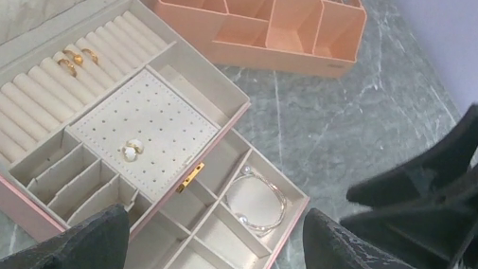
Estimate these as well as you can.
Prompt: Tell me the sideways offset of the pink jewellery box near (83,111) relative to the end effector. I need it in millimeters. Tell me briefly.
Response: 123 mm to the left or so.

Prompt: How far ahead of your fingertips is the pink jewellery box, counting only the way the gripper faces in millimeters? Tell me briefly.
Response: Still 175 mm.

